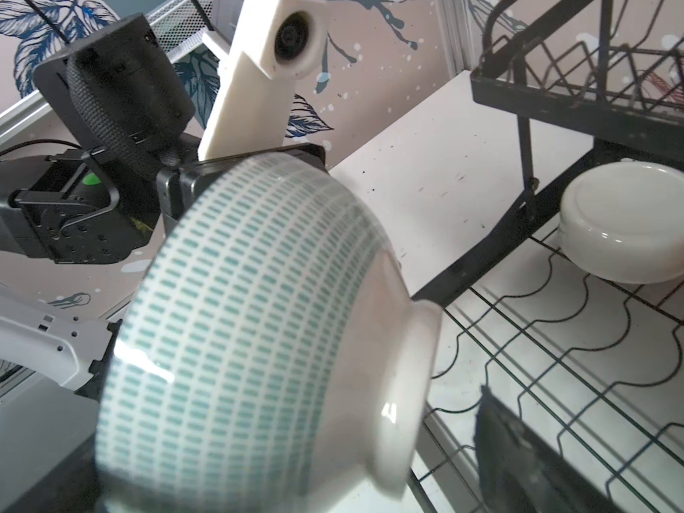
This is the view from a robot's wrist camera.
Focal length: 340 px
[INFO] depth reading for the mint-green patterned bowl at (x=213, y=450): 6.5 cm.
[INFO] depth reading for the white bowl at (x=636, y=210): 29.7 cm.
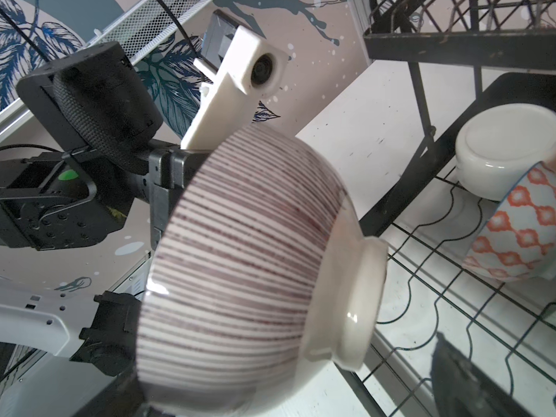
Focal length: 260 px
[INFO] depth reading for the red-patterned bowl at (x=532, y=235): 20.4 cm.
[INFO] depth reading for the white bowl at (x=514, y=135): 29.2 cm.
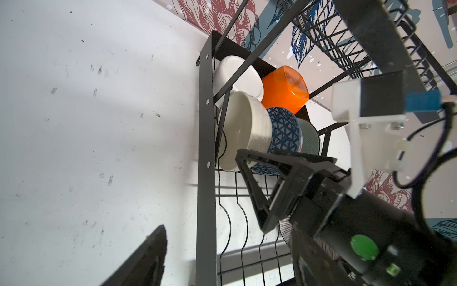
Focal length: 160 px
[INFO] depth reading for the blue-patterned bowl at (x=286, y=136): 25.8 cm.
